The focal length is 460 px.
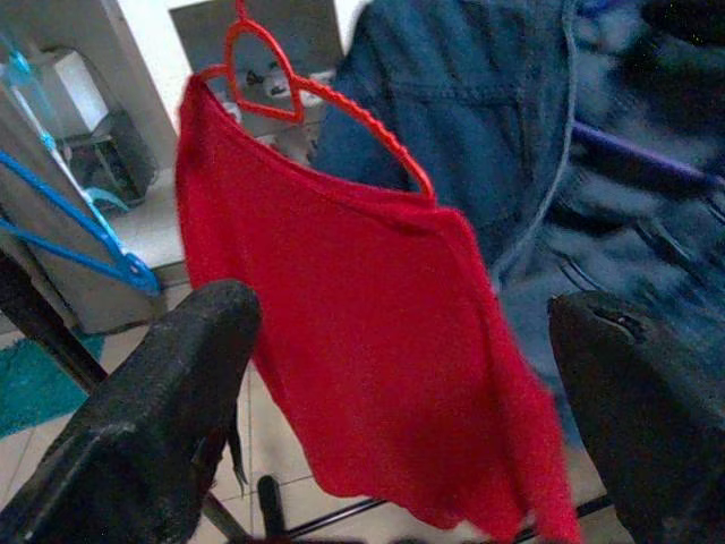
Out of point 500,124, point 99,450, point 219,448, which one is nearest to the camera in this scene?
point 99,450

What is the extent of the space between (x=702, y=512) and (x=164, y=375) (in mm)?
77

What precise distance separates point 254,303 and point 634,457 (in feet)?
0.242

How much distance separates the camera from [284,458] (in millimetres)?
897

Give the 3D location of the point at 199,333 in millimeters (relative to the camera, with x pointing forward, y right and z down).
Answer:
(73, -26, 9)

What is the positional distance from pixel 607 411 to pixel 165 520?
73mm

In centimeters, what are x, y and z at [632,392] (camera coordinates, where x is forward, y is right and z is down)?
(7.1, 4.2, 1.8)

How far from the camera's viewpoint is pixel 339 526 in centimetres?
80.1

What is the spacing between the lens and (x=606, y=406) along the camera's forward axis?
0.260ft

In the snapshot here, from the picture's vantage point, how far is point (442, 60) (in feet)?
0.970

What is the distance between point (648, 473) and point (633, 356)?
0.70 inches

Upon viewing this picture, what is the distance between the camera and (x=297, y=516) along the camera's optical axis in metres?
0.823

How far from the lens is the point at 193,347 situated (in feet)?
0.230

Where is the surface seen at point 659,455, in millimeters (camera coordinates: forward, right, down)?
(67, 44, 26)

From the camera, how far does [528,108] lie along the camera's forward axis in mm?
270

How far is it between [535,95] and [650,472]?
0.244 meters

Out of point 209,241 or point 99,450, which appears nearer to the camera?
point 99,450

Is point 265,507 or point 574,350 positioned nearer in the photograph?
point 574,350

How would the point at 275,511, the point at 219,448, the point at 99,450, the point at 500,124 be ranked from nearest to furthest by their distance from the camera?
the point at 99,450
the point at 219,448
the point at 500,124
the point at 275,511

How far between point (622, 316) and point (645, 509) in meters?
0.031

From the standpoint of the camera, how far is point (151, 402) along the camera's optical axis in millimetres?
60

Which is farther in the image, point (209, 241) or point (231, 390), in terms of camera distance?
point (209, 241)

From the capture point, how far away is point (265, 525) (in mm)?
809
